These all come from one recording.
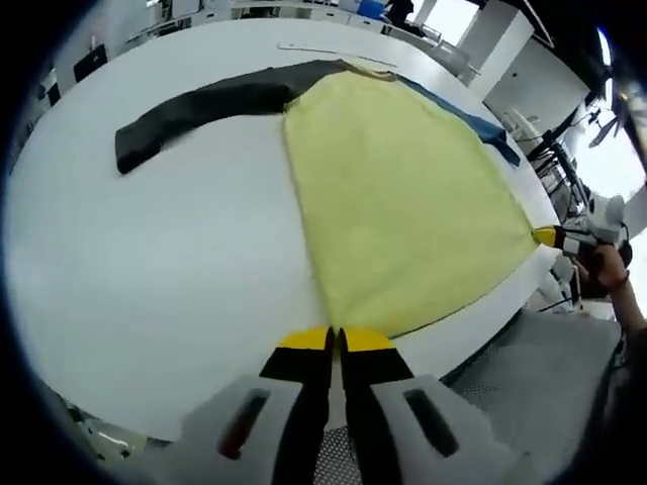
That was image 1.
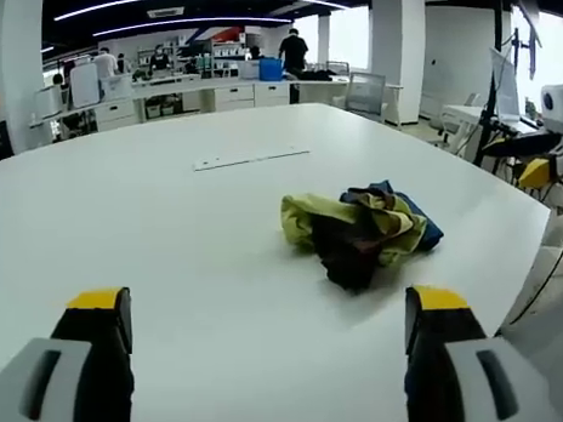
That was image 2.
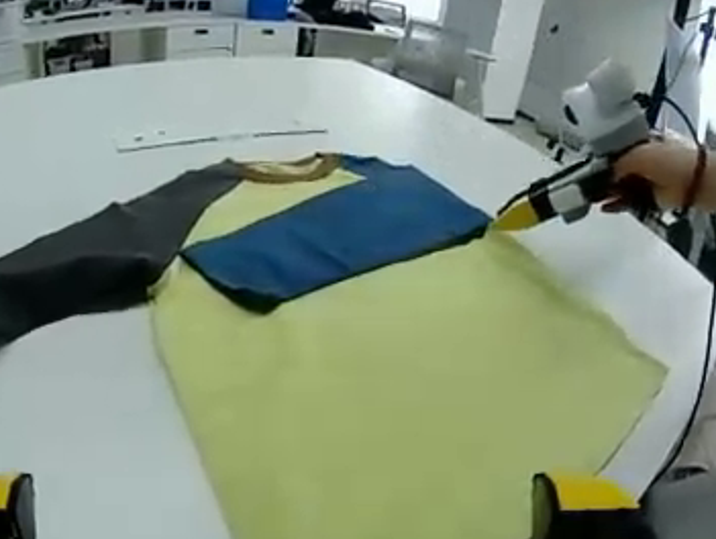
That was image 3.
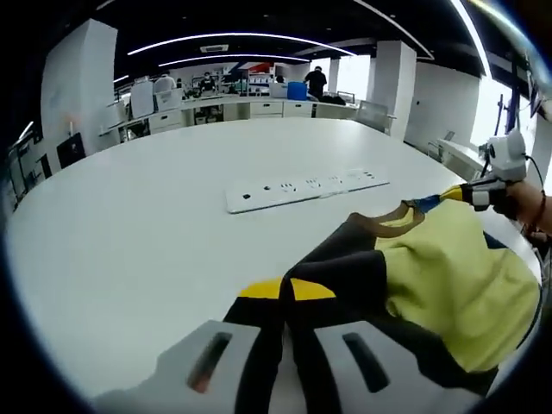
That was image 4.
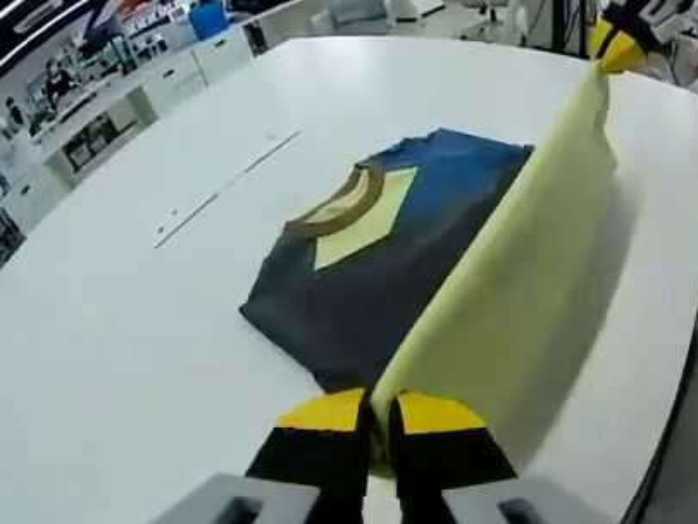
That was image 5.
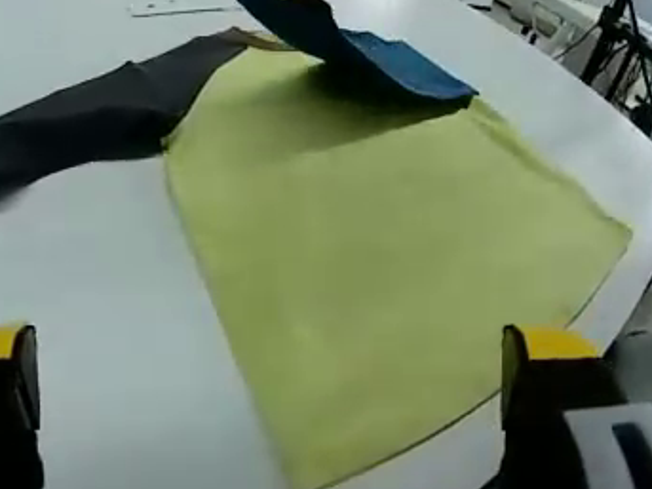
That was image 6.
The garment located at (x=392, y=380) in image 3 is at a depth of 25.5 centimetres.
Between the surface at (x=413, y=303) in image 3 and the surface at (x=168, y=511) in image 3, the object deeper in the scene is the surface at (x=413, y=303) in image 3.
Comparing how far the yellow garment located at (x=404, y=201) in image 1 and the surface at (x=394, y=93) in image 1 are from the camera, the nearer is the yellow garment located at (x=404, y=201) in image 1.
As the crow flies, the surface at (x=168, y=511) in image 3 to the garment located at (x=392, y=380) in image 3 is 14.8 centimetres.
